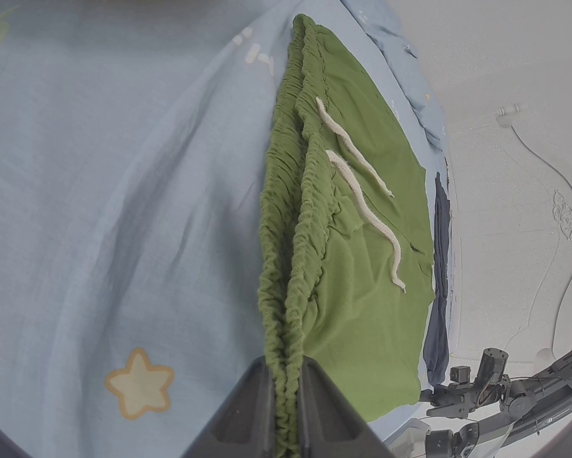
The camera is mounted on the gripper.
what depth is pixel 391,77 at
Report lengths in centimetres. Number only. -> 51.5
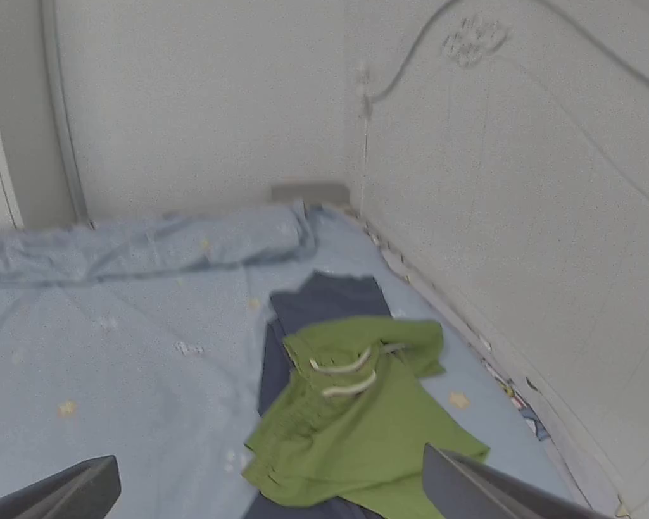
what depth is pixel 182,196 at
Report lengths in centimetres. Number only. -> 174.5
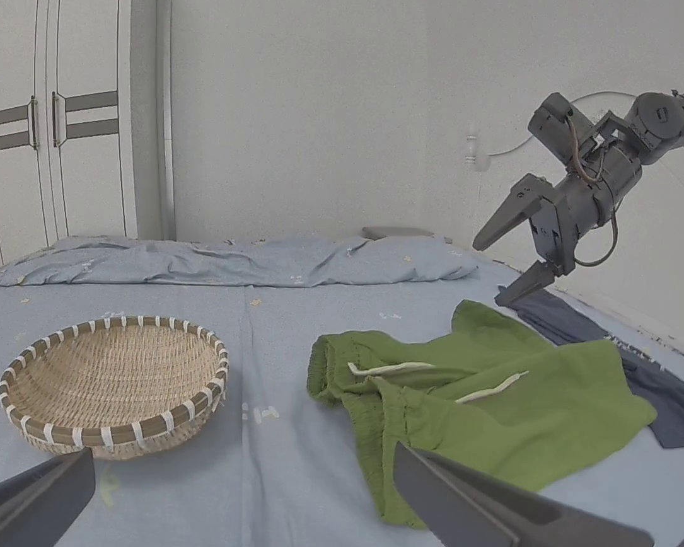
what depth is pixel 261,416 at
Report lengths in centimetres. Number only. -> 37.0
